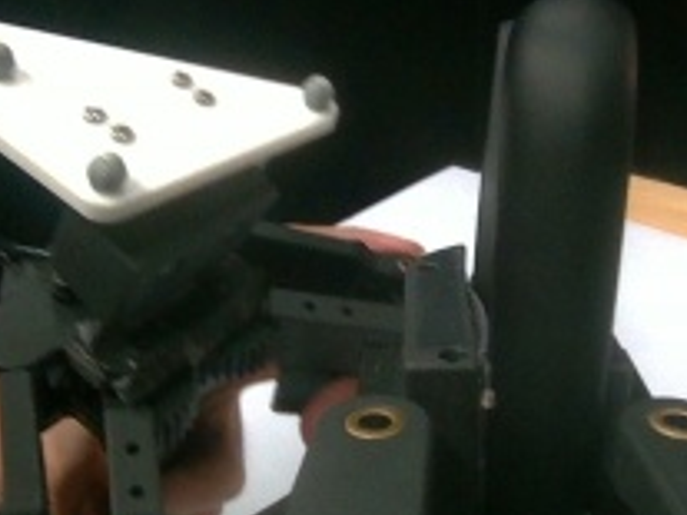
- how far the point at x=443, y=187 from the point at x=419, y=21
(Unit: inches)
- 32.7 in
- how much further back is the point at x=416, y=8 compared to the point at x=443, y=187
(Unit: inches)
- 28.2 in
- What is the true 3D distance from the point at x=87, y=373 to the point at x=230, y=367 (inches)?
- 1.4 in
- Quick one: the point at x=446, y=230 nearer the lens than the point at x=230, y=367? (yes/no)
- no
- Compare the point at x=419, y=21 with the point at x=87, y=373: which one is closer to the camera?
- the point at x=87, y=373
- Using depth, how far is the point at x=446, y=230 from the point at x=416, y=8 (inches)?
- 36.1 in
